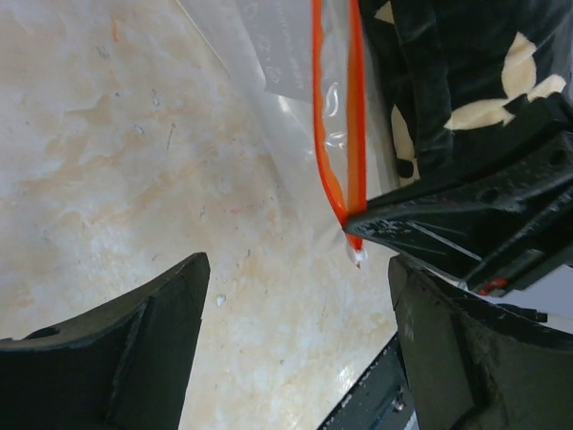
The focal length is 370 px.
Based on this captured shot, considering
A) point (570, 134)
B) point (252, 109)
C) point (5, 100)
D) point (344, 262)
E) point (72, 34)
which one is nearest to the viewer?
point (570, 134)

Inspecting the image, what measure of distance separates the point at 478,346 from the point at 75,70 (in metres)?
0.231

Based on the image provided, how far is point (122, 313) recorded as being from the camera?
0.293 ft

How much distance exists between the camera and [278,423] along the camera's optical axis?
30.9 cm

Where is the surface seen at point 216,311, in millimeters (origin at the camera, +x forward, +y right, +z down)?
(269, -50, 69)

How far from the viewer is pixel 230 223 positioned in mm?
284

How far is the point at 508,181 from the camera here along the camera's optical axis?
175 mm

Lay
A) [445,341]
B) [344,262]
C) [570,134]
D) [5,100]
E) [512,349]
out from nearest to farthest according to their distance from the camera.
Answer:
[512,349] → [445,341] → [570,134] → [5,100] → [344,262]

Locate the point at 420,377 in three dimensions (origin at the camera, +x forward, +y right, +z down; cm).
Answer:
(10.9, 4.0, 4.8)

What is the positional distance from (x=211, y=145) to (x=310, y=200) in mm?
123

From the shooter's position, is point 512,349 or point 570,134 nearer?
point 512,349

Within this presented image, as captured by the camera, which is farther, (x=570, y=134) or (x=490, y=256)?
(x=490, y=256)

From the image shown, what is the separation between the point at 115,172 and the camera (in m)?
0.220

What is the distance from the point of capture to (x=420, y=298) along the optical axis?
0.355ft

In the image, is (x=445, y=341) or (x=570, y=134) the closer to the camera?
(x=445, y=341)

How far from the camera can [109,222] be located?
0.216 metres

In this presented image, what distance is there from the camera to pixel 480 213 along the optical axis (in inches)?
7.62

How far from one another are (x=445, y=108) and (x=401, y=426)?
15.43 inches

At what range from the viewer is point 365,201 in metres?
0.213

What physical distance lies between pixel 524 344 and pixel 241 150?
258mm

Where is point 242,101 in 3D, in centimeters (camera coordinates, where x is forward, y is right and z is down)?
(30.1, -3.5, -9.1)

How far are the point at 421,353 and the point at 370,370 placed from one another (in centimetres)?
35.1

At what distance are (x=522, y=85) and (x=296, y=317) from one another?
356mm
